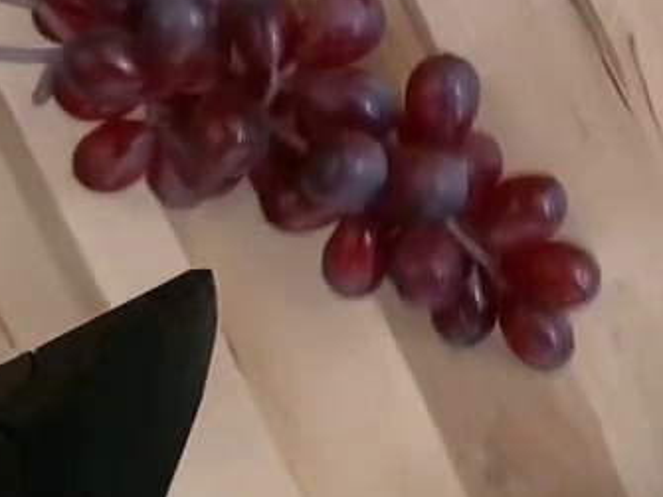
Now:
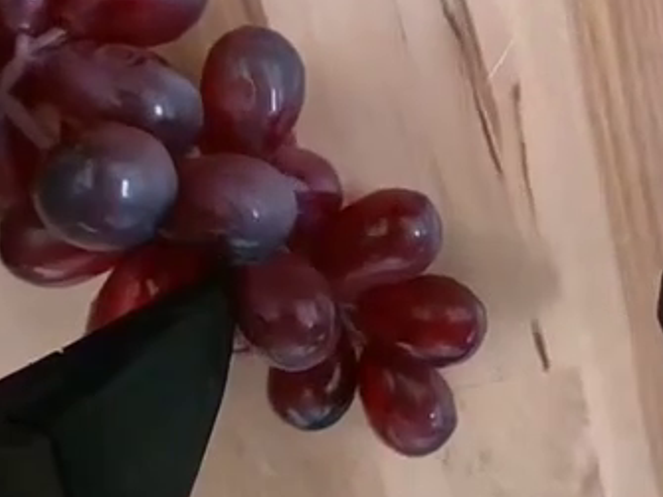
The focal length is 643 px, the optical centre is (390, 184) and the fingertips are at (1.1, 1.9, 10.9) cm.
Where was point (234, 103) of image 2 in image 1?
[430, 114]
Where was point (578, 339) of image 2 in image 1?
out of view
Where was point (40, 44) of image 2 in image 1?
[283, 76]
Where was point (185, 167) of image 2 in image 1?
[393, 156]
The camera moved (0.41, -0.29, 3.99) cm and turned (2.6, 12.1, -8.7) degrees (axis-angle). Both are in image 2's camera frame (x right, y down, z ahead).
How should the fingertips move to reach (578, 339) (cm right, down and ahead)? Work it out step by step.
In image 1: out of view, so can't triangulate
Estimated depth: about 12.6 cm
Right of the camera = (x - centre x) * depth / focal length = (578 - 390) * 12.6 / 643 = 3.7 cm
Down from the camera = (y - centre y) * depth / focal length = (339 - 184) * 12.6 / 643 = 3.0 cm
Offset = (right, down, depth) - fingertips = (3.7, 3.0, 12.6) - (1.1, 1.9, 10.9) = (2.6, 1.1, 1.7) cm
Is that point where the fingertips would close? maybe
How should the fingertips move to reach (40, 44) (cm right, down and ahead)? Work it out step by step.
In image 1: (283, 76)
Lens distortion: small
Without the rotation = (283, 76) rotated by (-2.6, -12.1, 8.7) degrees = (155, 74)
Parallax in x = 155 - 40 = 115 px
Pixels from centre = 155 - 390 = -235 px
Depth = (focal length * move right - pixels from centre * move ahead) / parallax = (643 * 0.41 - (-235) * 3.99) / 115 = (263.63 - (-937.65)) / 115 = 1201.28 / 115 = 10.4 cm
Right of the camera = (x - centre x) * depth / focal length = (40 - 390) * 10.4 / 643 = -5.7 cm
Down from the camera = (y - centre y) * depth / focal length = (44 - 184) * 10.4 / 643 = -2.3 cm
Offset = (right, down, depth) - fingertips = (-5.7, -2.3, 10.4) - (1.1, 1.9, 10.9) = (-6.8, -4.2, -0.5) cm
Is that point where the fingertips would close? no
